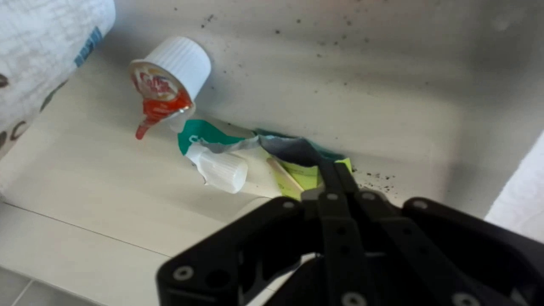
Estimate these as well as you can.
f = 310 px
In the depth comparison of the spot at (225, 162) and the spot at (187, 60), the closer one is the spot at (187, 60).
In camera coordinates, the spot at (24, 79) has a depth of 113 millimeters.
The distance of the spot at (414, 199) from the spot at (187, 60) is about 117 millimeters.
The estimated depth of the spot at (414, 199) from the camera is 123 millimeters.
From the lens, the spot at (111, 237) is about 562 millimeters away.
